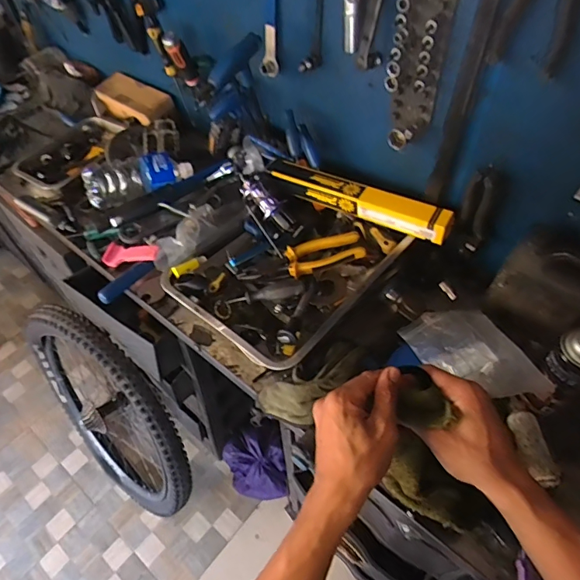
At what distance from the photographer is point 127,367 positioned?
3.337ft

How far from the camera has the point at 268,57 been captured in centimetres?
78.5

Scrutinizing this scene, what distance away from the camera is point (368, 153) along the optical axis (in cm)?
79.8

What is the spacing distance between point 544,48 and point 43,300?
193.1 centimetres

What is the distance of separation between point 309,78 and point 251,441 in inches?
39.66

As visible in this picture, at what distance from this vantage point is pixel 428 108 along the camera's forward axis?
655 millimetres

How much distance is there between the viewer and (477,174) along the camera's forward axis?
65.1 cm

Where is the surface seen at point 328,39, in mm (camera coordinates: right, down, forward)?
(61, -392, 698)

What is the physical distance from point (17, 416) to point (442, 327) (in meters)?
1.57

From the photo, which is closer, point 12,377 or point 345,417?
point 345,417

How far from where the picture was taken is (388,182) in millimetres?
808

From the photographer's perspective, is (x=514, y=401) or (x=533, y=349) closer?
(x=514, y=401)

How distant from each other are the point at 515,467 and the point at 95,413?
3.705ft

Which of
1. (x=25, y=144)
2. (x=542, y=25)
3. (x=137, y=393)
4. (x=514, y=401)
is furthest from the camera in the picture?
(x=25, y=144)

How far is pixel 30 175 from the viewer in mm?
997

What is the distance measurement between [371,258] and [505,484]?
0.46 m

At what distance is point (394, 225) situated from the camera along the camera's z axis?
75.6 cm

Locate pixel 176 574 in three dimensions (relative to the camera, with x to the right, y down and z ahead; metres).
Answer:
(-0.325, 0.817, 1.278)

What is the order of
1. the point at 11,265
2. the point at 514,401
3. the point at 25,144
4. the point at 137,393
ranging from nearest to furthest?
1. the point at 514,401
2. the point at 137,393
3. the point at 25,144
4. the point at 11,265

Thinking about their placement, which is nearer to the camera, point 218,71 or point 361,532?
point 218,71

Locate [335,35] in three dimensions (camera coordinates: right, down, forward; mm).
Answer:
(69, -391, 683)

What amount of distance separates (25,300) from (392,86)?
70.94 inches

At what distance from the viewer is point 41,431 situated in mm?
1563
